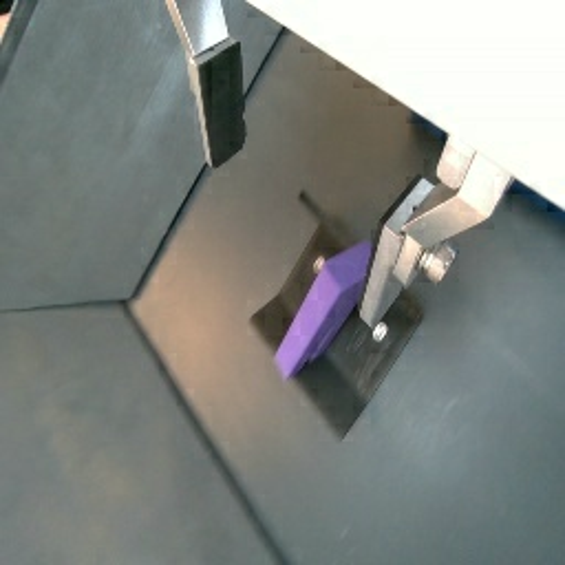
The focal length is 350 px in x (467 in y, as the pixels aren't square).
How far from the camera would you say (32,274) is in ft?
1.361

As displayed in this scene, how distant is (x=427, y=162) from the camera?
321mm

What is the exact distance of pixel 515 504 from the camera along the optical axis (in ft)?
0.894

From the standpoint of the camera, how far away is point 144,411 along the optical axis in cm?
38.5

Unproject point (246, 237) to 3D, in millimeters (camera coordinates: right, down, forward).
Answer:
(-34, -38, 389)

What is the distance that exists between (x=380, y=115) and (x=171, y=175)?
0.241 m

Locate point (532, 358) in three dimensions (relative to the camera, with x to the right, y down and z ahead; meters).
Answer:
(0.208, 0.046, 0.276)

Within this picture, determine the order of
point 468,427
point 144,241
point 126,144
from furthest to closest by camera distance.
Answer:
1. point 144,241
2. point 126,144
3. point 468,427

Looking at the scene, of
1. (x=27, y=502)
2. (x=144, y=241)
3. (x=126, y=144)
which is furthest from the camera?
(x=144, y=241)

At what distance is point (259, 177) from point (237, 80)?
24.3 centimetres

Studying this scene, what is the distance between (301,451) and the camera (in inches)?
13.53

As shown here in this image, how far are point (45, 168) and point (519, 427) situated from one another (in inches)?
19.89

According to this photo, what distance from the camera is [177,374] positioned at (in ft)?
1.346

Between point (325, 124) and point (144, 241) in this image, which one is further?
point (144, 241)

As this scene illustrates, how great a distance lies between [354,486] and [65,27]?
1.466 feet

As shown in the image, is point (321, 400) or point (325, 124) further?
point (325, 124)

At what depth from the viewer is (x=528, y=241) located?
0.933 ft

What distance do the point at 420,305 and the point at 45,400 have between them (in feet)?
1.304

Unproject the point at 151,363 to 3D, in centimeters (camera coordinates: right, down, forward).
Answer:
(-15.1, 7.3, 41.6)

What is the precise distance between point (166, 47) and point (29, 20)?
0.135 metres

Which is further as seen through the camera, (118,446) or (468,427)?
(118,446)

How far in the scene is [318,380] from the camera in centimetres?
31.6

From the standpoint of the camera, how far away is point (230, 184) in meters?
0.404
